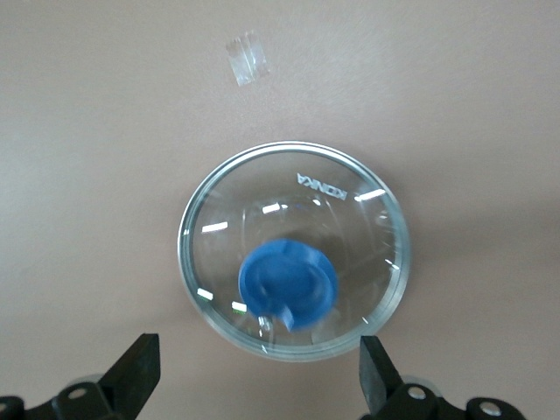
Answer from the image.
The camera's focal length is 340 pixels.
Operator: What's the distance from my viewpoint to the spot at pixel x=486, y=359? A rough figure will do.
Robot: 27 cm
Operator: Report the depth value at the spot at pixel x=69, y=285. A rough figure will do.
Robot: 28 cm
Operator: Please report the distance between the lens and the spot at pixel x=492, y=252. A rough figure will do.
Robot: 24 cm
Operator: Could you tell me how far apart the spot at pixel x=102, y=65 and the spot at pixel x=486, y=359 really are? A rough figure will do.
Robot: 36 cm
Operator: Straight-line distance, the spot at pixel x=492, y=252 to the spot at pixel x=11, y=179? A rough figure will do.
Robot: 36 cm
Operator: Straight-line distance, the spot at pixel x=402, y=244 to the spot at pixel x=300, y=105? A rough figure will do.
Robot: 12 cm
Operator: Distance of the spot at pixel x=402, y=244 from the lens? A rough figure will do.
Robot: 25 cm
Operator: i need the depth for the spot at pixel x=11, y=179
A rough figure will do.
Robot: 26 cm
